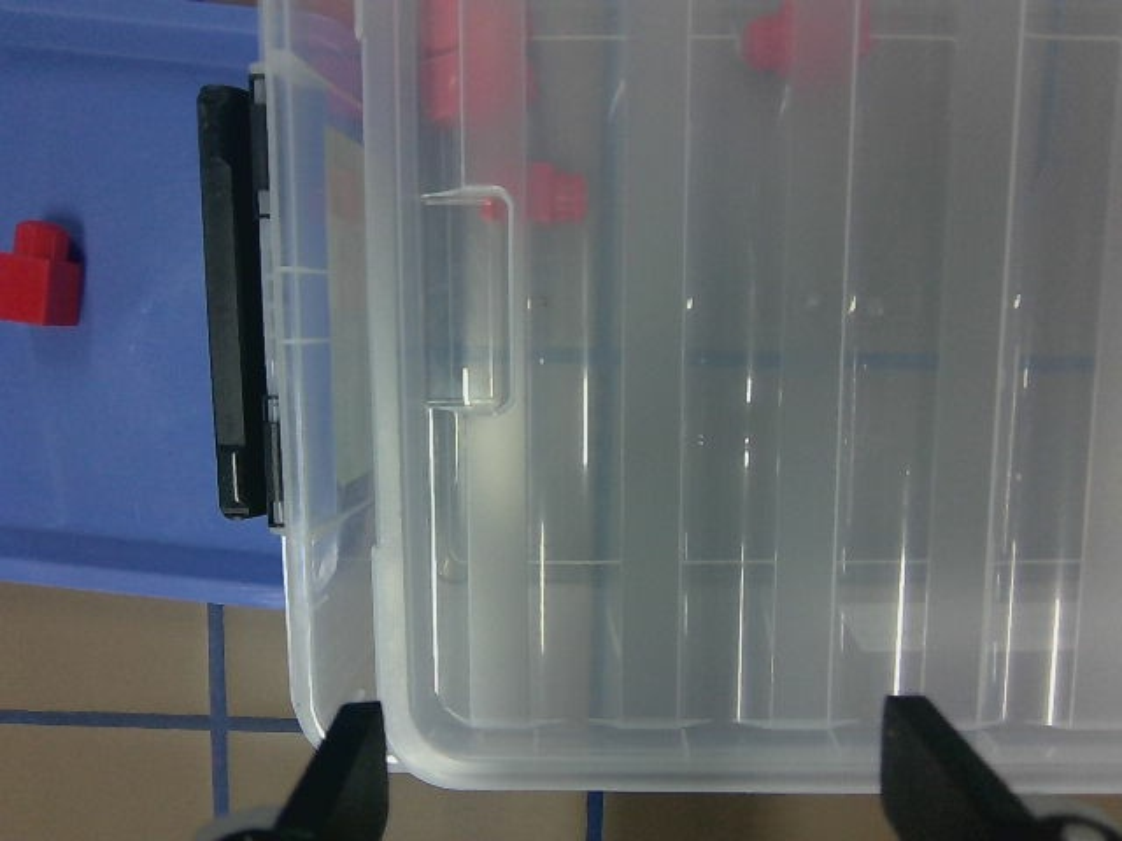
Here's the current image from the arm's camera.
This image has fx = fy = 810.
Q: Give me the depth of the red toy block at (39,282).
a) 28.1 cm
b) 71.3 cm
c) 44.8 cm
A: c) 44.8 cm
